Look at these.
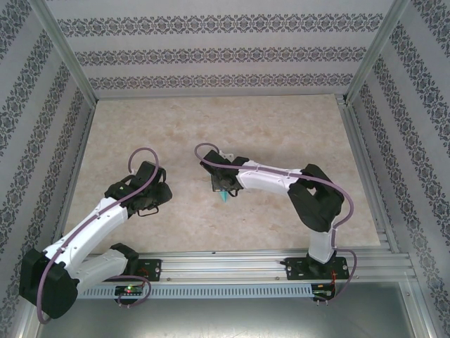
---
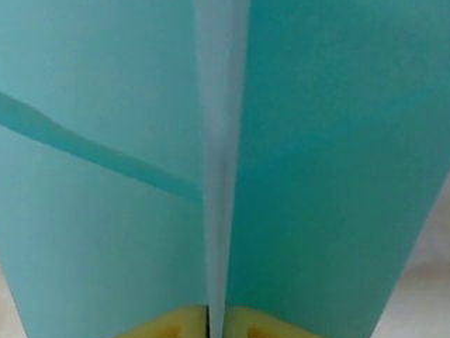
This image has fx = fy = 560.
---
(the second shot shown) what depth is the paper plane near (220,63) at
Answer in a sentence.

The camera is separated from the paper plane near (220,63) by 118 mm.

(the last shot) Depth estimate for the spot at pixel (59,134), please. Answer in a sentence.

In camera coordinates, the spot at pixel (59,134) has a depth of 130 mm.

